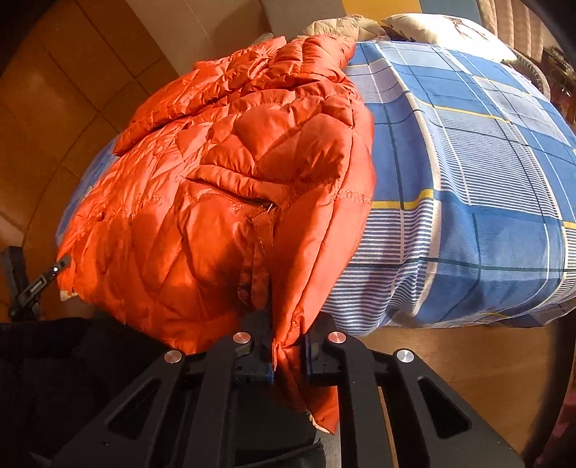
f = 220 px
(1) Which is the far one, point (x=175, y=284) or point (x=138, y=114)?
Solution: point (x=138, y=114)
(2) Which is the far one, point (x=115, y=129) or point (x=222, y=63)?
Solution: point (x=115, y=129)
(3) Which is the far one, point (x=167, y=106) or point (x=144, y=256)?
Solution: point (x=167, y=106)
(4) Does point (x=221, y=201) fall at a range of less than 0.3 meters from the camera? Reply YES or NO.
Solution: YES
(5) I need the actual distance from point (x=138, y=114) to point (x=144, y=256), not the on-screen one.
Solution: approx. 0.372 meters
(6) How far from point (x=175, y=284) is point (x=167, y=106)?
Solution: approx. 0.321 meters
